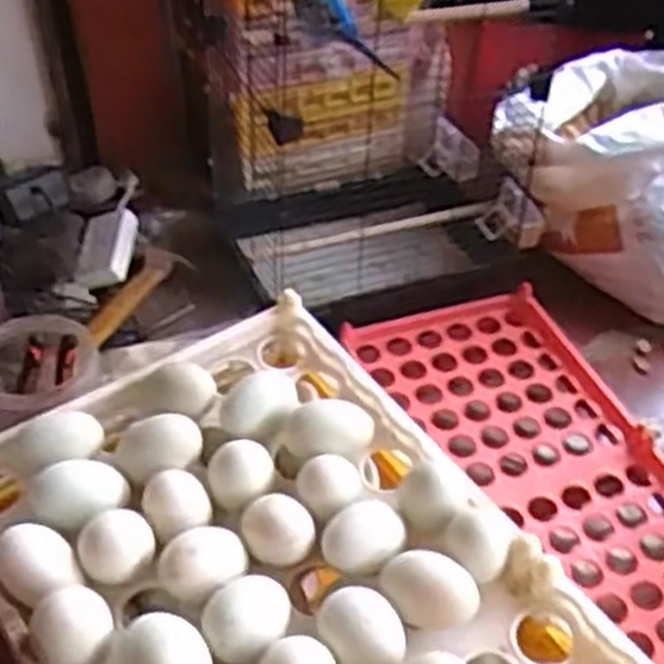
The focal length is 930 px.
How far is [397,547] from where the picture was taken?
594mm

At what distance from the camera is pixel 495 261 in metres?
1.303

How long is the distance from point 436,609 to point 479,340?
0.760 m

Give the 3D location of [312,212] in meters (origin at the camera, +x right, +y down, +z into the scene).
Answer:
(-0.028, -0.176, 1.375)

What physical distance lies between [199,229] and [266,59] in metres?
0.279

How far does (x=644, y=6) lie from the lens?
4.907 feet

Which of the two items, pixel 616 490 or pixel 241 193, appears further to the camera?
pixel 241 193

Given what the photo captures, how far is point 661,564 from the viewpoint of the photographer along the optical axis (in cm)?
103.1

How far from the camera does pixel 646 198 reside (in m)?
1.282

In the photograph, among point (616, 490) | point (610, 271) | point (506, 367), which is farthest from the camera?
point (610, 271)

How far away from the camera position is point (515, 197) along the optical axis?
4.193ft

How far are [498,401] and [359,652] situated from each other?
27.61 inches

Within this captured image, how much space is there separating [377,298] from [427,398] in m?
0.151

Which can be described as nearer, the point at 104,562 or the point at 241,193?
the point at 104,562

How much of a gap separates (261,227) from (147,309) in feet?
0.722

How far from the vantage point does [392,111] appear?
5.212 feet

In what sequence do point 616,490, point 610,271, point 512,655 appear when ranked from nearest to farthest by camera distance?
point 512,655 < point 616,490 < point 610,271

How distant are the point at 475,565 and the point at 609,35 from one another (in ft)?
3.979

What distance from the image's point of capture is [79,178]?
1.461 meters

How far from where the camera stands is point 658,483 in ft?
3.659

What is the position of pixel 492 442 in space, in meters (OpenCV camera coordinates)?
(0.202, 0.139, 1.158)

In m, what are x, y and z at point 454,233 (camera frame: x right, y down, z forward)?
(0.172, -0.139, 1.296)

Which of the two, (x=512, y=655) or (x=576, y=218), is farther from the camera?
(x=576, y=218)
